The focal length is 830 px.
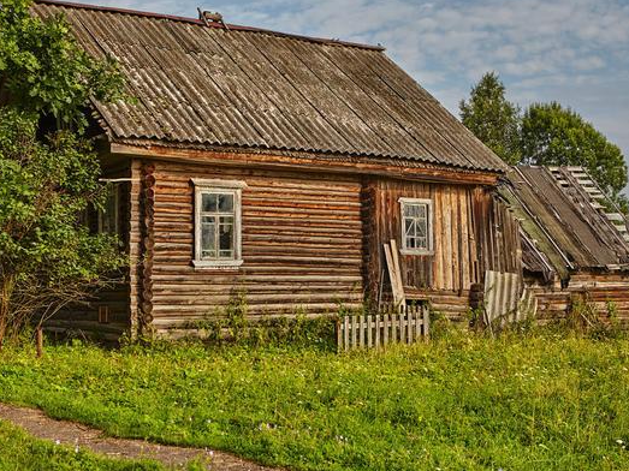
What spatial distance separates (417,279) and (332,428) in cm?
945

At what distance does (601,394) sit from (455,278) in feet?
26.5

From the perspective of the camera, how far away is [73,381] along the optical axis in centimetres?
1048

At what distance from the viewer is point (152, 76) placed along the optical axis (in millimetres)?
15960

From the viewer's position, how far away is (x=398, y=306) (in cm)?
1611

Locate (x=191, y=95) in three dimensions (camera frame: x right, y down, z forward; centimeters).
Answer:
(-234, -267, 1576)

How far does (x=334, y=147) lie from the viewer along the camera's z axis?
1582 centimetres

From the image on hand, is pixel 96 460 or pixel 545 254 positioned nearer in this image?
pixel 96 460

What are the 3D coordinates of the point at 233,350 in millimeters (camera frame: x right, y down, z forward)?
(-1357, 1933, 13957)

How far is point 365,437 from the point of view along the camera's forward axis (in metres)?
7.73

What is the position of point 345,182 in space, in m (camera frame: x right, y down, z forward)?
(0.62, -1.06, 16.46)

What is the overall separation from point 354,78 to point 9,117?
32.7 ft

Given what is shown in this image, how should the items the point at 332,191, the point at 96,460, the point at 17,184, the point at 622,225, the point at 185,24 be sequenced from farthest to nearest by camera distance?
the point at 622,225, the point at 185,24, the point at 332,191, the point at 17,184, the point at 96,460

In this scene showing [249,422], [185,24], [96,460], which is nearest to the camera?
[96,460]

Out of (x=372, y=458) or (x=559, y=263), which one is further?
(x=559, y=263)

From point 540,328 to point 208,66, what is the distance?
30.2 feet

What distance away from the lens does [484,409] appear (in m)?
9.00

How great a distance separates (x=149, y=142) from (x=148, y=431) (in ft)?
22.7

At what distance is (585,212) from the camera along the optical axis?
2295cm

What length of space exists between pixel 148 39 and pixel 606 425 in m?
12.7

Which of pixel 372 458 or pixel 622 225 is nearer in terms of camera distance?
pixel 372 458

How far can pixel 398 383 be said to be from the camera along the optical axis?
34.2ft

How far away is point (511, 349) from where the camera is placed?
1367cm
